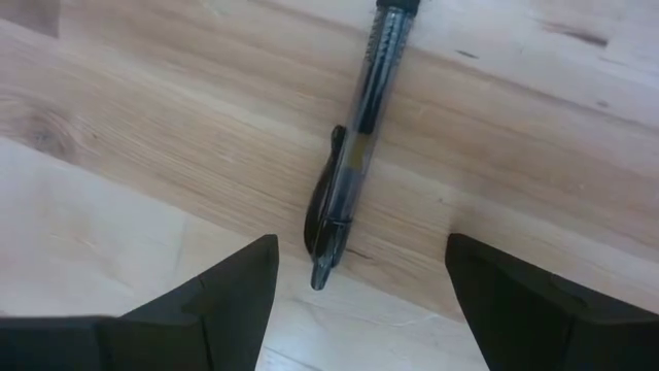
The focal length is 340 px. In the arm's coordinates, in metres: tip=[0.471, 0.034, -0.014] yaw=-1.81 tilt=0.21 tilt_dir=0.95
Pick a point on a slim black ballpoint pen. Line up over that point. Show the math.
Slim black ballpoint pen: at (333, 206)
Where the gripper would land: (362, 243)
Offset right in the image ≈ -0.008 m
Offset up in the image ≈ 0.016 m
Image right, in the arm's axes = (cos(yaw), sin(yaw)) = (cos(-1.81), sin(-1.81)) = (-0.237, -0.972)
Image up, in the arm's axes = (-sin(yaw), cos(yaw)) = (0.972, -0.237)
Move = offset right × image right + offset up × image up = -0.008 × (-0.237, -0.972) + 0.016 × (0.972, -0.237) = (0.017, 0.004) m
Goal = tip + move = (0.471, 0.034) + (0.017, 0.004) = (0.488, 0.038) m
Length of the move = √(0.017² + 0.004²) = 0.017 m
Already lined up (within 0.02 m)? 0.017 < 0.02, so yes
